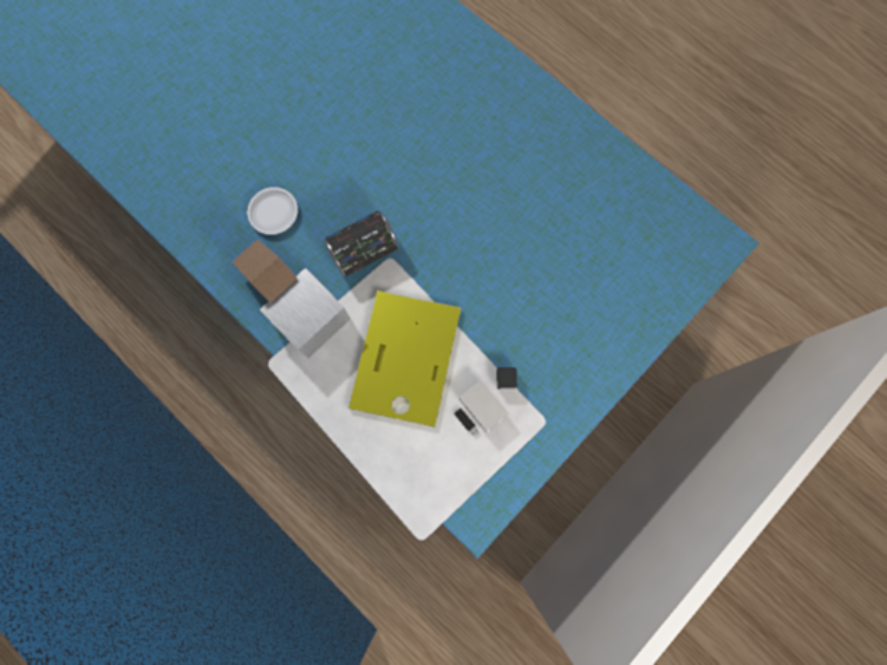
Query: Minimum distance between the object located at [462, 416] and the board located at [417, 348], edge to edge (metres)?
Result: 0.024
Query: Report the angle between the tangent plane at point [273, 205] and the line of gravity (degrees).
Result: 90
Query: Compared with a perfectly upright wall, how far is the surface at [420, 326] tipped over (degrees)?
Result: 89
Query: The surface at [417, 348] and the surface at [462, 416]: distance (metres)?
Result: 0.135
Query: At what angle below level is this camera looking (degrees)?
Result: 77
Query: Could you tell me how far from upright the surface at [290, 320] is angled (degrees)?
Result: 90
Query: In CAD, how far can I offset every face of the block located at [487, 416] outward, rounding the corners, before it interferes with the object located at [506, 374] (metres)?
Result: 0.015
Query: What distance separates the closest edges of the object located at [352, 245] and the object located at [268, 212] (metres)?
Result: 0.077
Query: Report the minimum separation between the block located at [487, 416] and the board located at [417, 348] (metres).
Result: 0.028
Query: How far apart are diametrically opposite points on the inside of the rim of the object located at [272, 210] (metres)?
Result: 0.080
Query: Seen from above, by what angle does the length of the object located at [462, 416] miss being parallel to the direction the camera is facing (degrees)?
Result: 36
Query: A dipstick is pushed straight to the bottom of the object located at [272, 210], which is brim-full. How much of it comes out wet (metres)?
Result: 0.010
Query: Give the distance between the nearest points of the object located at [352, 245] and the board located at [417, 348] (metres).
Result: 0.045
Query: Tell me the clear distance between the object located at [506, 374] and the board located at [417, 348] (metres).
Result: 0.079
